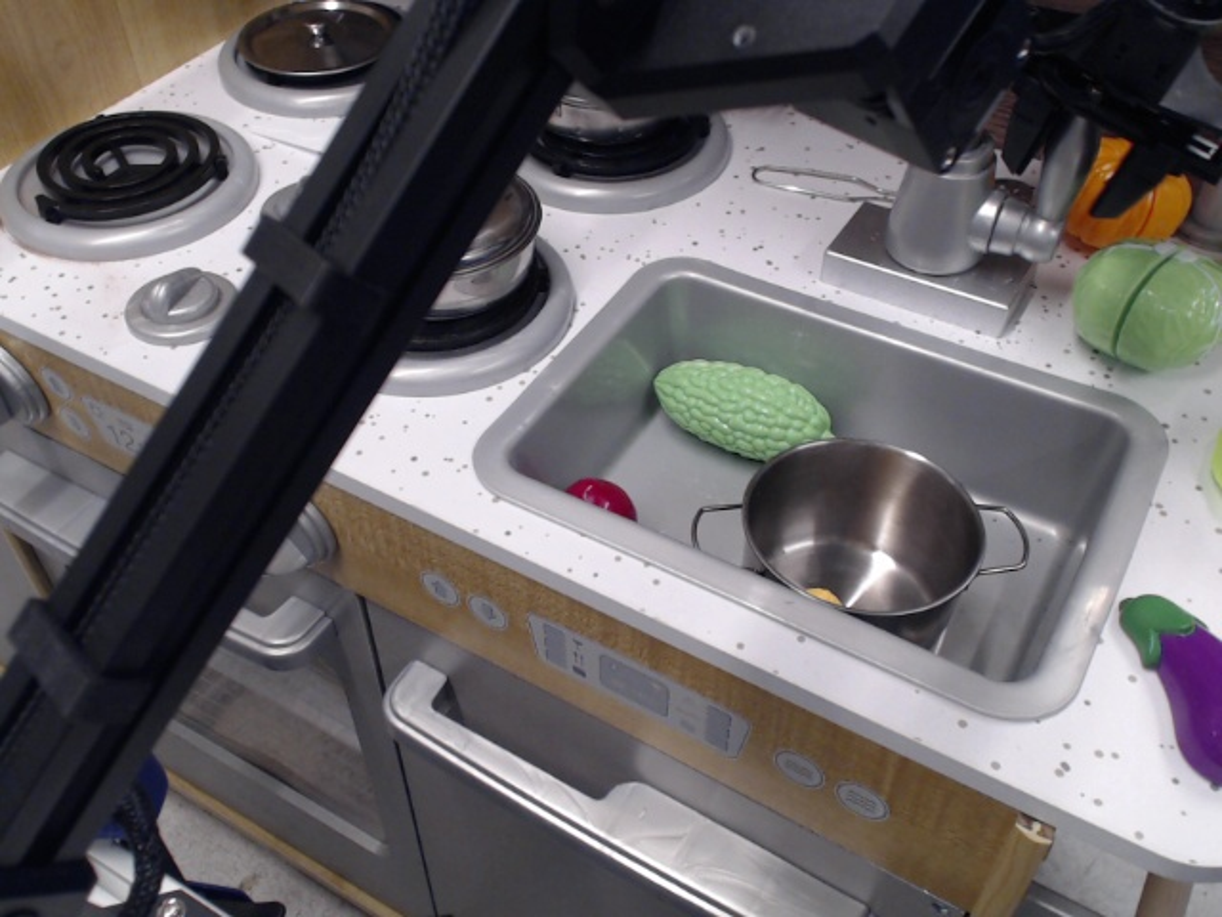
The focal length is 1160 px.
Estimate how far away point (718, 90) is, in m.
0.177
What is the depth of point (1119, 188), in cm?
48.4
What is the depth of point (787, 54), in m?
0.169
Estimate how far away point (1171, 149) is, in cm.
45.7
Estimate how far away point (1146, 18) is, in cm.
42.2
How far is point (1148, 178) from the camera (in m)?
0.472
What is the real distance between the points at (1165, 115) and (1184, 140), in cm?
1.7
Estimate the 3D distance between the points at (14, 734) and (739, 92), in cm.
15.4
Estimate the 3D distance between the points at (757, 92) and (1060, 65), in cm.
34.8
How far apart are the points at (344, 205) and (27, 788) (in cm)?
10.4
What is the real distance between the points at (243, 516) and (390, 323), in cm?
3.9
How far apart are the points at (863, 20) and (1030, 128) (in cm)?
35.8
